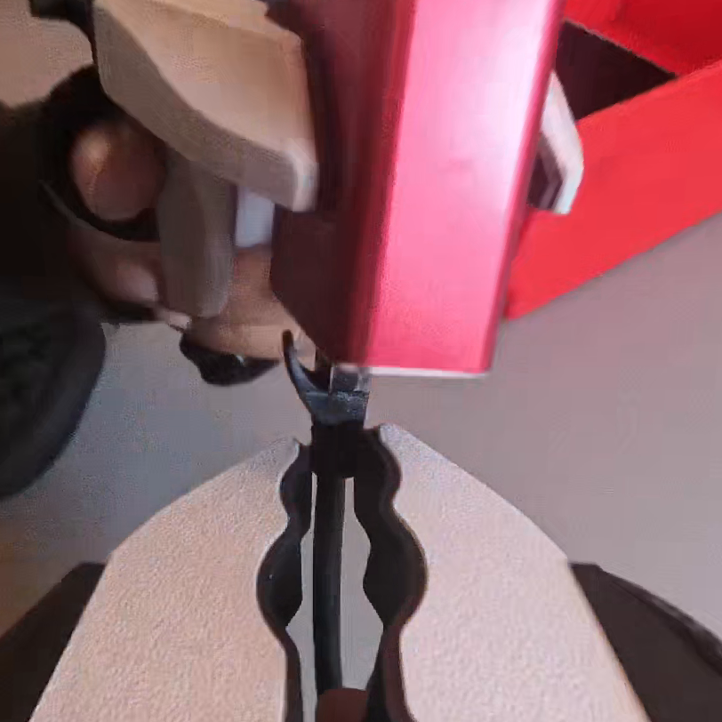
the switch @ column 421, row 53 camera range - 8.5 centimeters
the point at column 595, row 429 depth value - 30.4 centimeters
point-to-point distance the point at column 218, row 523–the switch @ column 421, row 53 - 6.4 centimeters
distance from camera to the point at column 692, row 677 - 7.3 centimeters
